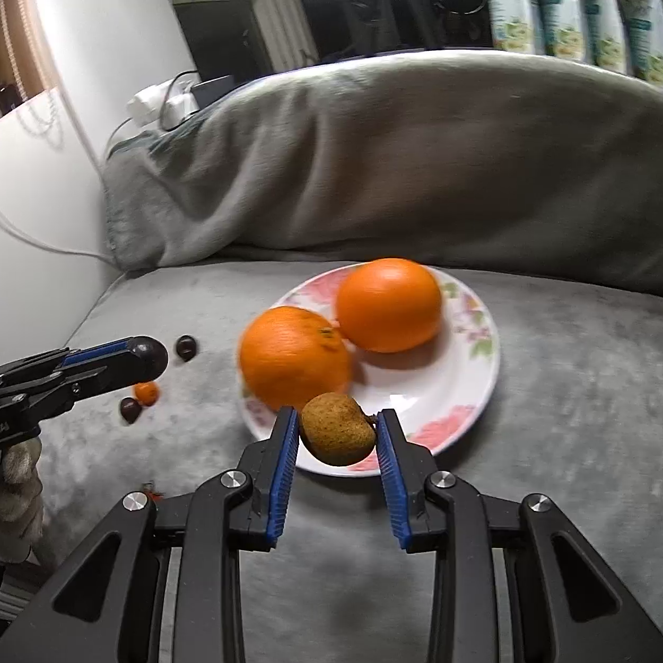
Would cropping away the right half of the photo leave the part of the floral plate @ (441, 384) in it?
no
With one ping from a sonar on the camera, would it pick up the echo off the brown-green fruit @ (337, 432) after the one off the dark round fruit @ (131, 408)?
no
If a sheet slid horizontally across the camera's lens and covered the dark round fruit @ (131, 408) before the brown-green fruit @ (337, 432), which side did it come in from, right or left?
left
If a robot that mixes up left and right were told to grab the one on the right in this view, which of the brown-green fruit @ (337, 432) or the dark round fruit @ (131, 408) would it grab?
the dark round fruit
A robot must accept the correct claim about distance to the camera. Which does it accept: the brown-green fruit @ (337, 432) is nearer or the dark round fruit @ (131, 408) is nearer?
the brown-green fruit is nearer
If a grasp were aimed at the exact centre of this view, on which side of the gripper would the floral plate @ (441, 384) be, left or right?
right
